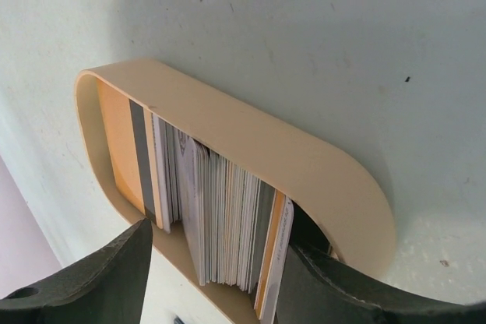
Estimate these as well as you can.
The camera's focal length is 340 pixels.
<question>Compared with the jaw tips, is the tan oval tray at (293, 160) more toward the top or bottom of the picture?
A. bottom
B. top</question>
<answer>B</answer>
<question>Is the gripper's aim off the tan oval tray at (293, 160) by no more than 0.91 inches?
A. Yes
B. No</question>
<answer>B</answer>
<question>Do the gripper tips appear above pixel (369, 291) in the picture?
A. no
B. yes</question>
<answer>B</answer>
